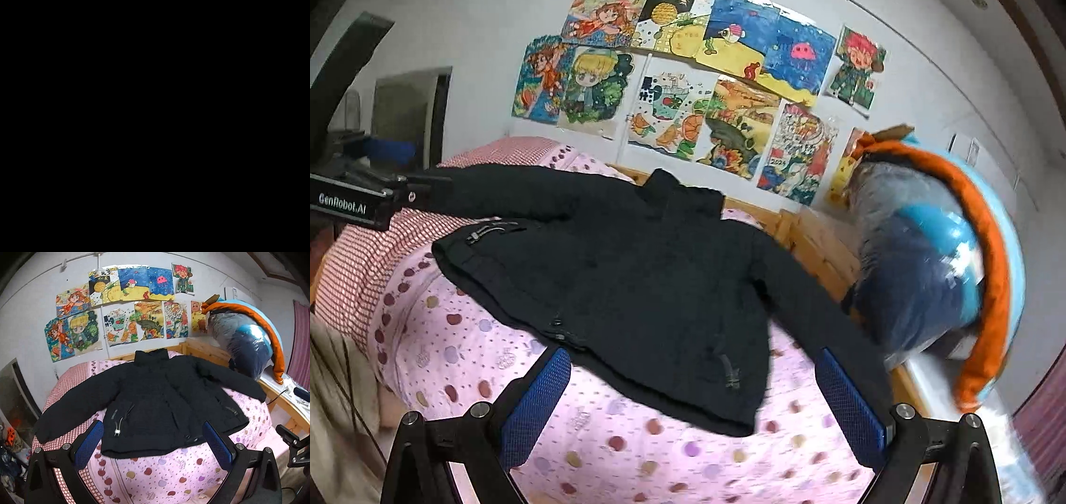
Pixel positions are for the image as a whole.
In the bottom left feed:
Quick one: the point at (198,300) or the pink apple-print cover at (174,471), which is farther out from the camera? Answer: The point at (198,300) is the farther one.
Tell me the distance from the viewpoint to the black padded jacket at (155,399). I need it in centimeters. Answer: About 40.9 cm.
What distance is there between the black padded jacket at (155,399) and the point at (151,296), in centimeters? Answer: About 92.4 cm, straight-line.
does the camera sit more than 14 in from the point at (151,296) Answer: yes
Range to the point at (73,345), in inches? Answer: Close to 31.4 in.
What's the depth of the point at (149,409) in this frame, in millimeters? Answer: Around 349 mm.
